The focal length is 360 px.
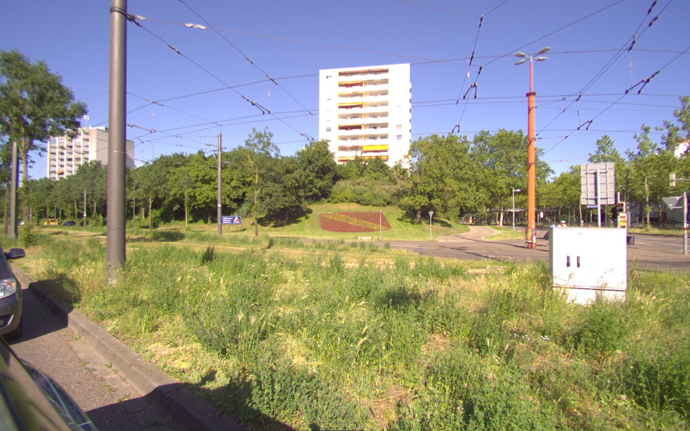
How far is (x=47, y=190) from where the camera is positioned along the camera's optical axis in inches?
2799

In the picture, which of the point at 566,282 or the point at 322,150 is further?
the point at 322,150

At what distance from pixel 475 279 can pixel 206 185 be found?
56702 millimetres

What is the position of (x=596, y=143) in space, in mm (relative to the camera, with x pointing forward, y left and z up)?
(54440, -39015, 10521)

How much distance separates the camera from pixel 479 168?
7759 cm

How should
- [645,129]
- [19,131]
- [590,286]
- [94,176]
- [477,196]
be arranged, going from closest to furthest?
[590,286], [19,131], [645,129], [94,176], [477,196]

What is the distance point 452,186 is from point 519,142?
33.7m

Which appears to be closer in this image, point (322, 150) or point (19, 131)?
point (19, 131)

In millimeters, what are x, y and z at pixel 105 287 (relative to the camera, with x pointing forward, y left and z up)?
(6662, 4358, -1320)

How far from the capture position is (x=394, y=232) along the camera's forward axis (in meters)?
43.1

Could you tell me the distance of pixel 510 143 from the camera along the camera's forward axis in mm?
69664

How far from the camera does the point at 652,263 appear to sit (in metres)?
8.92

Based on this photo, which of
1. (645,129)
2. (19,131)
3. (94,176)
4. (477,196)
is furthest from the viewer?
(477,196)

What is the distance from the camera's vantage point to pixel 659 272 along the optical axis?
28.7 feet

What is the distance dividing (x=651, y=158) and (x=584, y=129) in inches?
1233

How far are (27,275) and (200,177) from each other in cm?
4463

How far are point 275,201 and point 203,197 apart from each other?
550 inches

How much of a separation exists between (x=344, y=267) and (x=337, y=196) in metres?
45.9

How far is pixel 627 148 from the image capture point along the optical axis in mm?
46323

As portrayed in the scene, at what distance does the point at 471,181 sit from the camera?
222ft

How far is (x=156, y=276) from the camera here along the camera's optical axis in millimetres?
7309

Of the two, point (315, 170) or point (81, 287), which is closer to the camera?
point (81, 287)

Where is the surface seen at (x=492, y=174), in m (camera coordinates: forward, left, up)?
(71.04, -30.31, 7.76)
